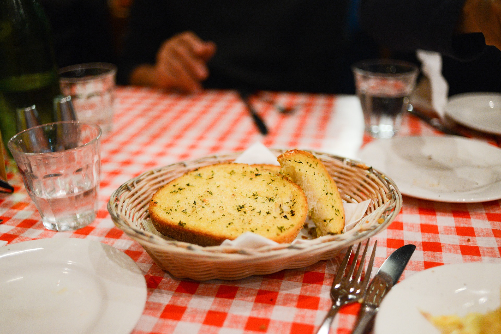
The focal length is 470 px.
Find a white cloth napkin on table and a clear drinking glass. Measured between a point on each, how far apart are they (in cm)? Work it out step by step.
White cloth napkin on table: at (435, 79), depth ≈ 65.9 cm
Clear drinking glass: at (61, 171), depth ≈ 42.6 cm
Gap across the image ≈ 44.8 cm
Depth gap = 65.9 - 42.6 = 23.3 cm
Straight-line distance = sqrt(gap across the image^2 + depth gap^2) = sqrt(44.8^2 + 23.3^2) = 50.5 cm
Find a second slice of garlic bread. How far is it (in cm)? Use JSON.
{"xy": [315, 189], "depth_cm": 40.0}
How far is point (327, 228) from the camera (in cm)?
37.8
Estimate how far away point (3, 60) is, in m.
0.500
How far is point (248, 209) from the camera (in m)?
0.389
